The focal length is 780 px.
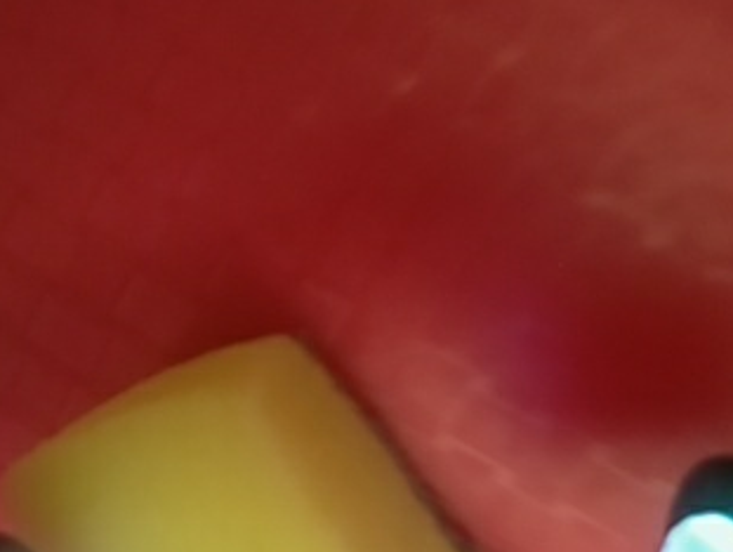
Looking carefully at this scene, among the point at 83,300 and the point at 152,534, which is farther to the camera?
the point at 83,300

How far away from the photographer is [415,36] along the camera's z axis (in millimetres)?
84

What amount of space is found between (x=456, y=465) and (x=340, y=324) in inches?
0.83

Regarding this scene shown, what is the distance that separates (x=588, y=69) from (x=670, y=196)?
16mm

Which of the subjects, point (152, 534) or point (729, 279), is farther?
point (729, 279)

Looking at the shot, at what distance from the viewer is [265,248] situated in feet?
0.290

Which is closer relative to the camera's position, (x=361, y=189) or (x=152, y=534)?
(x=152, y=534)

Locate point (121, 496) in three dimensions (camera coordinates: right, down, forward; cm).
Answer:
(-2.0, 1.8, 6.2)

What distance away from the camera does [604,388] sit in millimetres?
87

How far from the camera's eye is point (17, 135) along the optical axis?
8.9cm

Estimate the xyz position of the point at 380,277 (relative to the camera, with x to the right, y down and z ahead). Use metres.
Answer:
(0.002, 0.000, 0.088)

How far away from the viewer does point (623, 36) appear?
0.271ft

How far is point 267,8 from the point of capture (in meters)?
0.085

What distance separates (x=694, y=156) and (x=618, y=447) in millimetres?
33

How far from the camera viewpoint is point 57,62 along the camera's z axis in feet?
0.288

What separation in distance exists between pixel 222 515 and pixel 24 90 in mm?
56

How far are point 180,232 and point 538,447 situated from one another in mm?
48

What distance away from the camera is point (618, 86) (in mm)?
83

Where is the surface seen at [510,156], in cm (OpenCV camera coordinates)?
(1.6, -1.3, 8.5)

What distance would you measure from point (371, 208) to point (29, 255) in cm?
4.1

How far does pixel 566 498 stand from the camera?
0.291 ft
